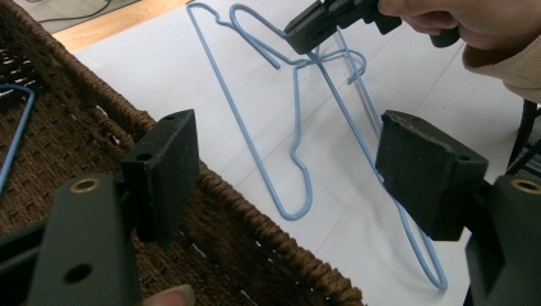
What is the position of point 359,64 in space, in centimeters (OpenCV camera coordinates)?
(12.4, -12.4, 38.7)

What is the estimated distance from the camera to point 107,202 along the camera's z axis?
0.067m

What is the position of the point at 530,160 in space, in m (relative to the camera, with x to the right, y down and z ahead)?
(0.818, 0.022, 0.866)

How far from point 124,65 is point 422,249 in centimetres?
38.9

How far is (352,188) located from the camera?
0.266m

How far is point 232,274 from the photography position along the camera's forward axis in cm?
19.6

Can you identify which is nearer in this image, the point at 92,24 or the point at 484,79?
the point at 484,79

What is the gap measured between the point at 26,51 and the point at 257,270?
304 millimetres

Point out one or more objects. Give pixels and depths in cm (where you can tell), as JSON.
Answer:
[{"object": "hanger", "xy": [296, 134]}, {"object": "basket", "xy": [255, 247], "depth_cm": 13.1}]

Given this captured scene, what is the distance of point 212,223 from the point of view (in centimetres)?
15.3

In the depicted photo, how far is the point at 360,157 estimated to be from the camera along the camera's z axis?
11.39 inches

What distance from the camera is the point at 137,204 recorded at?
7.8 centimetres

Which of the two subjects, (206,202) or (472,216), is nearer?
(472,216)

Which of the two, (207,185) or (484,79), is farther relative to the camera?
(484,79)

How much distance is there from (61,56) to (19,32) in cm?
9.4

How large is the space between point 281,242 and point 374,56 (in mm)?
369

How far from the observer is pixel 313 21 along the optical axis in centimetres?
22.5

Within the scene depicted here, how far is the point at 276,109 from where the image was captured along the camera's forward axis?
324mm
